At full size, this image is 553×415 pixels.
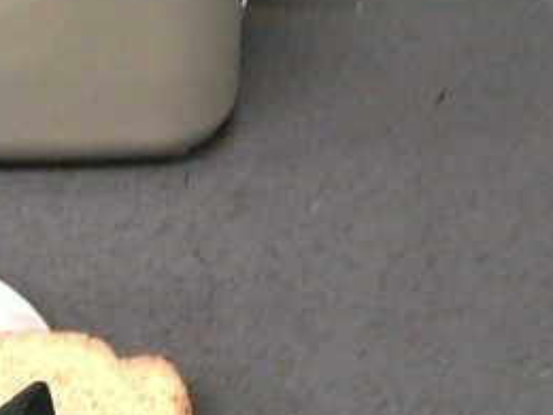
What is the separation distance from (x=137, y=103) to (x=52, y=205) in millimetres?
68

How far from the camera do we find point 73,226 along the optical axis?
16.02 inches

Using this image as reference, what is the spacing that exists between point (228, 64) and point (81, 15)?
82 millimetres

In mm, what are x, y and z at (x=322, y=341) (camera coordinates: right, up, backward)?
(20, -59, -373)

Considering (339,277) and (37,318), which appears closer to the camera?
(37,318)

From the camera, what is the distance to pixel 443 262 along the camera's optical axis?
40.9 centimetres

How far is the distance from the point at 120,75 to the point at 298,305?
5.11 inches

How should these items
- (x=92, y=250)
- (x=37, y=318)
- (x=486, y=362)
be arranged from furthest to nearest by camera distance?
1. (x=92, y=250)
2. (x=486, y=362)
3. (x=37, y=318)

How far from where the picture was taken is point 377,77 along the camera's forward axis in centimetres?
50.0

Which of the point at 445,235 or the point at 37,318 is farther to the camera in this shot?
the point at 445,235

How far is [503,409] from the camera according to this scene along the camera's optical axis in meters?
0.357

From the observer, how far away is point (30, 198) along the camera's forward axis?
1.364ft

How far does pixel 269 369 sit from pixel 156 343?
50 mm

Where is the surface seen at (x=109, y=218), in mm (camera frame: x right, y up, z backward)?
(-80, -5, -411)

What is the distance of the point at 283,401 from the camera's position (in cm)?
35.3

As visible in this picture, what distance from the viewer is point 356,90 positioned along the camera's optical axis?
490mm

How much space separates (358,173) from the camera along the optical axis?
0.445 metres

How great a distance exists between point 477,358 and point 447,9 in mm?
270

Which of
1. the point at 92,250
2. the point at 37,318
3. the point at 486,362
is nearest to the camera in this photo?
the point at 37,318

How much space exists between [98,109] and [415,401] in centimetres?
19.2

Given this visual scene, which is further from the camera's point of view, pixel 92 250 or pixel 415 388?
pixel 92 250

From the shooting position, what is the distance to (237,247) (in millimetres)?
405

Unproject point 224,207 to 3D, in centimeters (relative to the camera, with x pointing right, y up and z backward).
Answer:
(-2.5, 0.0, -42.1)
